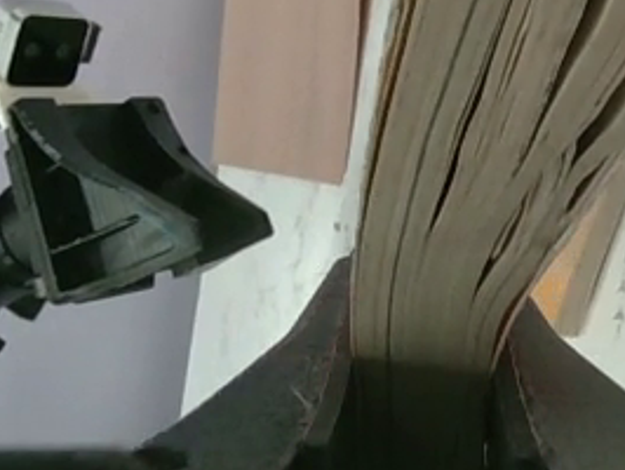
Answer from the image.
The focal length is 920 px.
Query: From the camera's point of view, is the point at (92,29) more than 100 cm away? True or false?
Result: false
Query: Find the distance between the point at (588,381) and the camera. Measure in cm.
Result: 9.3
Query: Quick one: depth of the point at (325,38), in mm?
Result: 689
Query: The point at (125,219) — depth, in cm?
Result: 43.9
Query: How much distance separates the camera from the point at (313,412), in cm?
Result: 8.9
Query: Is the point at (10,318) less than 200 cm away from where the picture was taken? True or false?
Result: true
